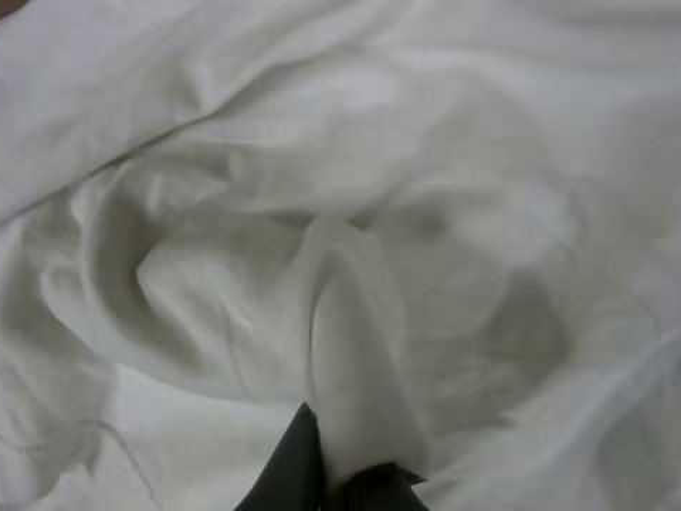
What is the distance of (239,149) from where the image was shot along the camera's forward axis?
0.457ft

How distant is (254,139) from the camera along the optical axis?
0.138 m

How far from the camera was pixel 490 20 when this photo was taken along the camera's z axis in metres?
0.114

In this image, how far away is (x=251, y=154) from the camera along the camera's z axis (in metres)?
0.139

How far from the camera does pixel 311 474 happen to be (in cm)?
6.4

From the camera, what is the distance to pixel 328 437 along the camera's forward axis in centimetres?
7.7

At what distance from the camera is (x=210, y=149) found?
142mm
